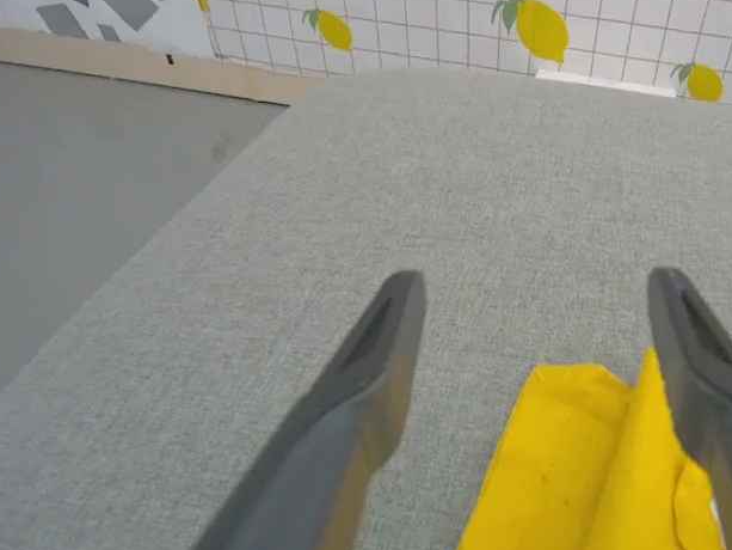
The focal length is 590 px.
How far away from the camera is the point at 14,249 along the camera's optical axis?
3.027ft

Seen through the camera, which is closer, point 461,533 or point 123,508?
point 461,533

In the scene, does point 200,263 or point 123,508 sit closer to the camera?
point 123,508

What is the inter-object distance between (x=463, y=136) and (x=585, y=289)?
0.14 meters

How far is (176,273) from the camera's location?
0.980 ft

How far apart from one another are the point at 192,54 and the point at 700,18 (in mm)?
857

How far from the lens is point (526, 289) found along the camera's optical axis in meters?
0.24

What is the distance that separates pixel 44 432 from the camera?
9.64 inches

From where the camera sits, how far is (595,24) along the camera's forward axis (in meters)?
0.79

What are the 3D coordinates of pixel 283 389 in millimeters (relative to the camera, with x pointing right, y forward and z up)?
(-28, 226, -41)

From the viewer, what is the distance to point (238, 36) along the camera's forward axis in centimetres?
105.2

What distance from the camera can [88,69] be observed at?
1239 mm

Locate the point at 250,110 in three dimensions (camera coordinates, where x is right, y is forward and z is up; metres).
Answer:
(-0.205, 1.134, 0.303)

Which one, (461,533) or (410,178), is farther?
(410,178)

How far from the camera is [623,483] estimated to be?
0.536ft

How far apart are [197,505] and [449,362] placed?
0.303 ft

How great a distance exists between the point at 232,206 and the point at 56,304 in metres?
0.59

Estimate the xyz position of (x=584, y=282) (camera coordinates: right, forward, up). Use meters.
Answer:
(0.091, 0.234, -0.003)

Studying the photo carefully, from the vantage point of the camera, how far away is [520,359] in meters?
0.21

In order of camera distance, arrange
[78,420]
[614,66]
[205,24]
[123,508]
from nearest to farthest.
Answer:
[123,508] < [78,420] < [614,66] < [205,24]

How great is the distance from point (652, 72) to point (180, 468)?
2.791 feet

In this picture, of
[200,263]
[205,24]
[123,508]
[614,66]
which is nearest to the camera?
[123,508]

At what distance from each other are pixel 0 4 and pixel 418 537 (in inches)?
53.24
